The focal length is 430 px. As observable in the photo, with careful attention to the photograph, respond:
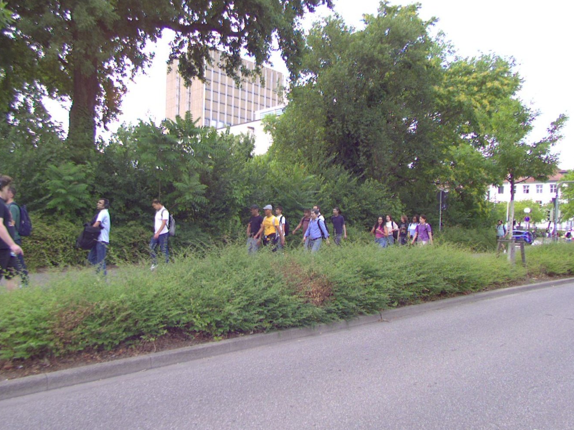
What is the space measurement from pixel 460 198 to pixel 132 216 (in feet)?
73.3

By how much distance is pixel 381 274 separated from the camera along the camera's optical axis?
24.8 ft

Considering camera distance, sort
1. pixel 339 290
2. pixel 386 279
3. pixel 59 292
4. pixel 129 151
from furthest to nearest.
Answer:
pixel 129 151
pixel 386 279
pixel 339 290
pixel 59 292

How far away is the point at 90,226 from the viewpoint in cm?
761

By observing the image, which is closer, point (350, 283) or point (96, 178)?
point (350, 283)

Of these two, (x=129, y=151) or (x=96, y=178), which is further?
(x=129, y=151)

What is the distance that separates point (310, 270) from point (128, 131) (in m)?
8.02

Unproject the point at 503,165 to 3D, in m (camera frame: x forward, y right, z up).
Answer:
(12.78, 6.12, 1.35)

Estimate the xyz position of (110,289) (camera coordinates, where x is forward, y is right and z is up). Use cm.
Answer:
(467, -199, -81)

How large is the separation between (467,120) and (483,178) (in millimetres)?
6413

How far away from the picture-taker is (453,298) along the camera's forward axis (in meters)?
8.62

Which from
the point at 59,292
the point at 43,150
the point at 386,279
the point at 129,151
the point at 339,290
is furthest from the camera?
the point at 129,151

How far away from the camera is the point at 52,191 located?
31.8 ft

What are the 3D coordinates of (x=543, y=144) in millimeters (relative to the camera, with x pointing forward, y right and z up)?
(11704, 6576, 1750)

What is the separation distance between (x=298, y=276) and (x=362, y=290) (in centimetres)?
130

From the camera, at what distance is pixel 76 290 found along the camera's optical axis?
4.54 m

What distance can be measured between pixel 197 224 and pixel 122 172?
110 inches

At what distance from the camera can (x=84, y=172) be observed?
9.99m

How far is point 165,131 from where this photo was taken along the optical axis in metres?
11.2

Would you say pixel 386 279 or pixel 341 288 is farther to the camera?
pixel 386 279

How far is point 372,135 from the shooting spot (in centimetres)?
1842

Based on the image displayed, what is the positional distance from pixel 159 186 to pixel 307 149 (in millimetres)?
8873

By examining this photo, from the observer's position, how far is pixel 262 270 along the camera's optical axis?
6.01 metres
